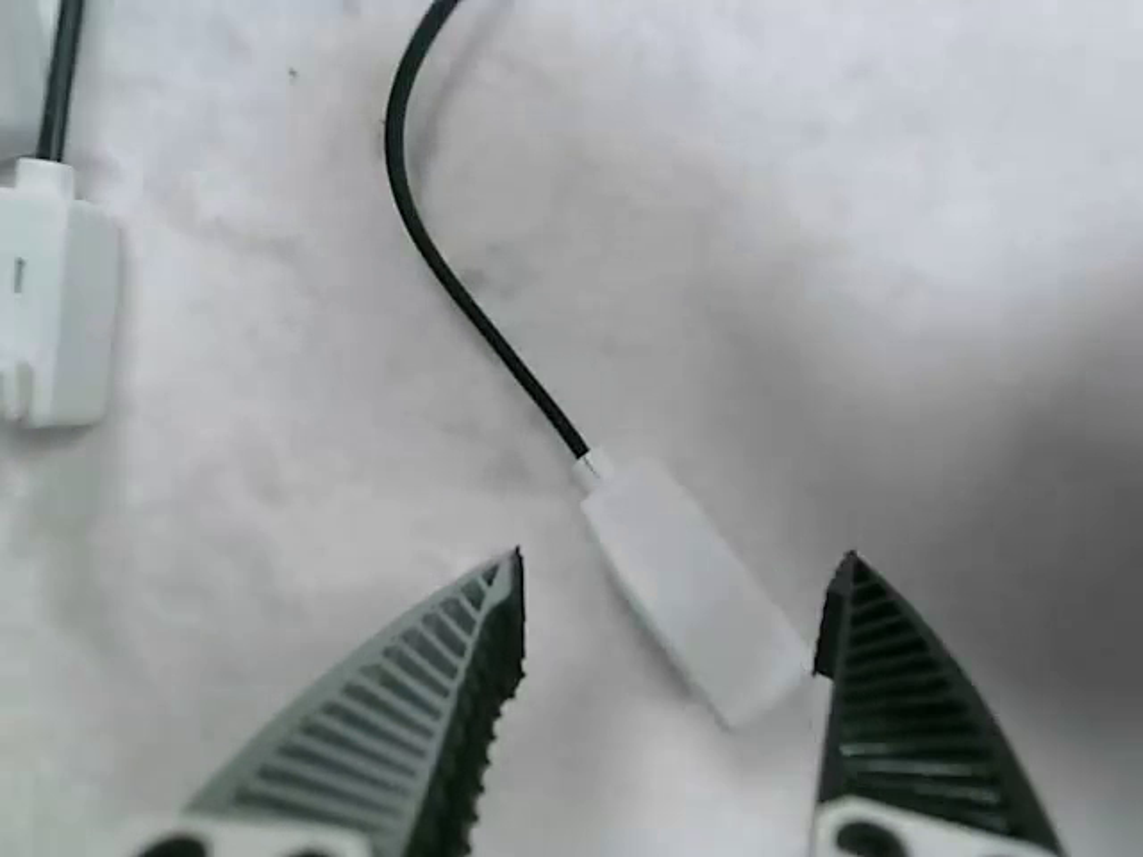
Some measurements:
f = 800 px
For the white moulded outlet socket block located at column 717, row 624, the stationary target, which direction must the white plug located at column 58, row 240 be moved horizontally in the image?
right
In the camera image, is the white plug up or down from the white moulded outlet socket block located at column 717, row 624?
up
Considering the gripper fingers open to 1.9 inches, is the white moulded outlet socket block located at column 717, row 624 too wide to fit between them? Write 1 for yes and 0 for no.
0
